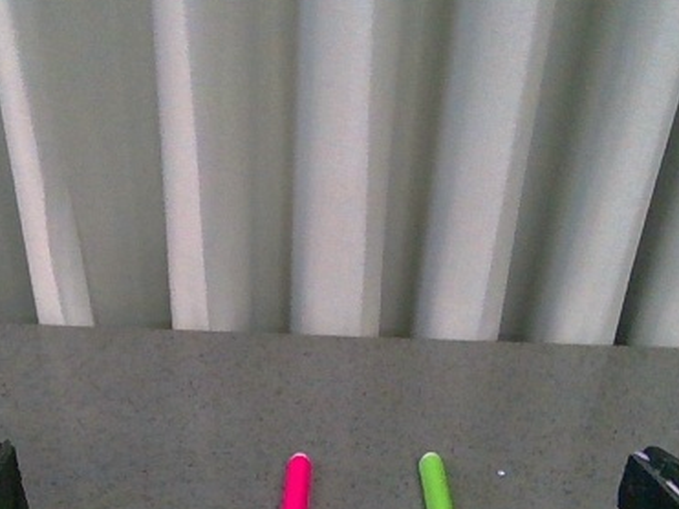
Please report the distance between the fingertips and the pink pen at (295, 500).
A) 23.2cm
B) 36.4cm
B
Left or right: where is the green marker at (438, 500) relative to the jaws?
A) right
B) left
A
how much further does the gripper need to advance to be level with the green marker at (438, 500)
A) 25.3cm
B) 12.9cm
A
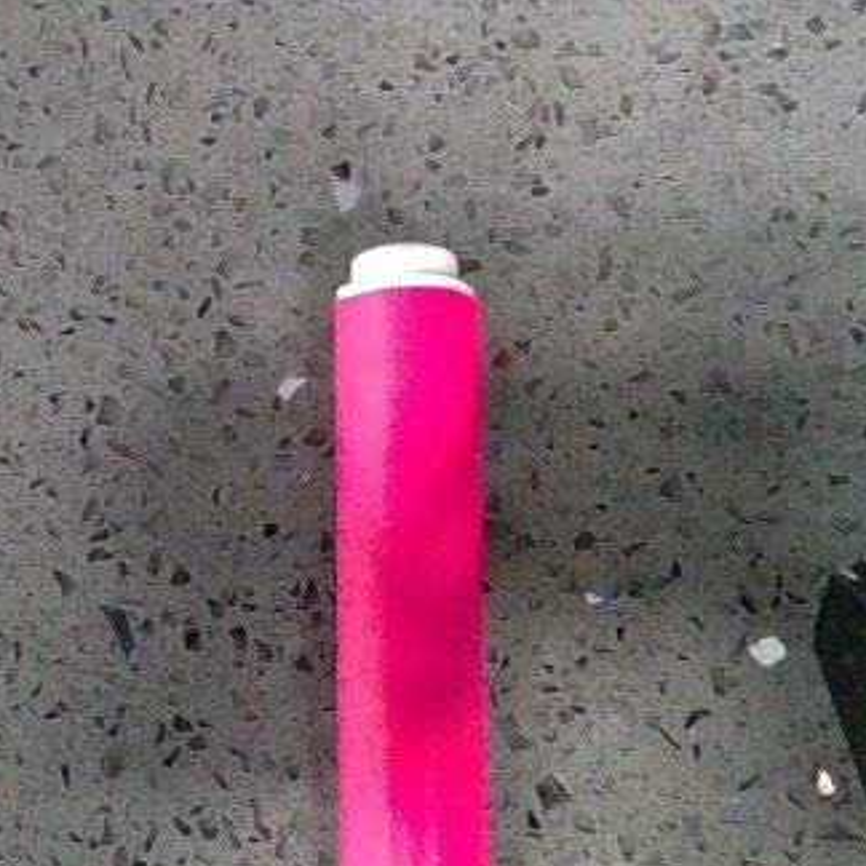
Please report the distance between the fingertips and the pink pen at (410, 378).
2.2cm
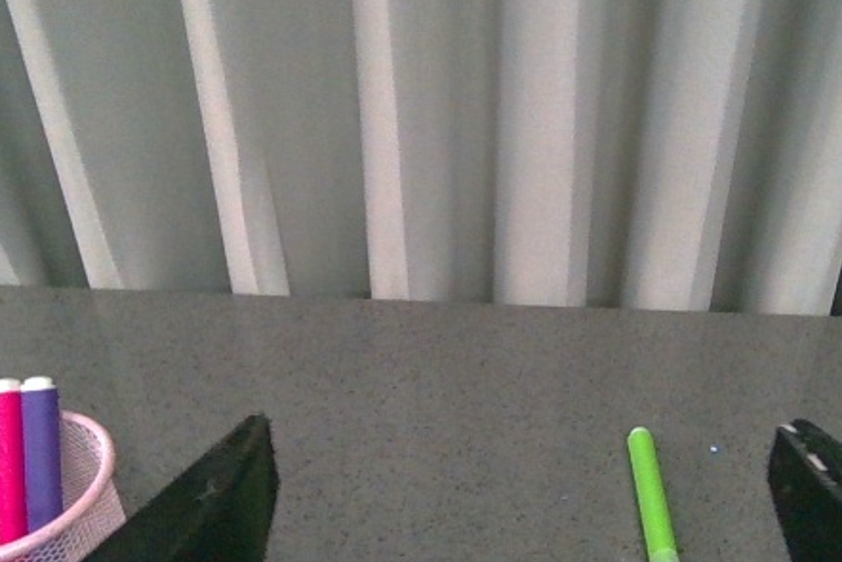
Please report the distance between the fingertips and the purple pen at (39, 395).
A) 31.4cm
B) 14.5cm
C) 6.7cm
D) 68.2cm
A
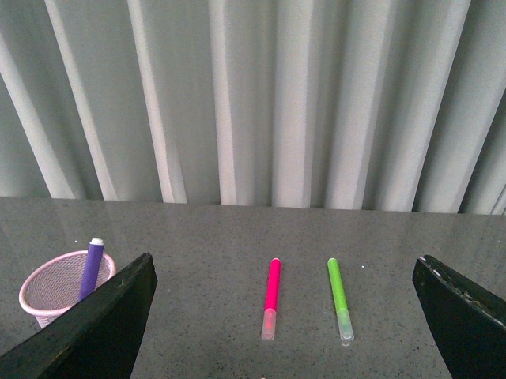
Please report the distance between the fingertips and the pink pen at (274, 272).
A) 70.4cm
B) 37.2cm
B
